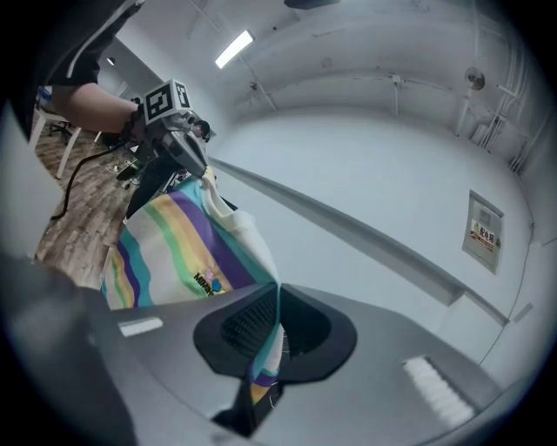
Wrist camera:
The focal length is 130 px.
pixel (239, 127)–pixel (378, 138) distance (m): 3.27
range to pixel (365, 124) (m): 1.17
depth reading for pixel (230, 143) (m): 2.74
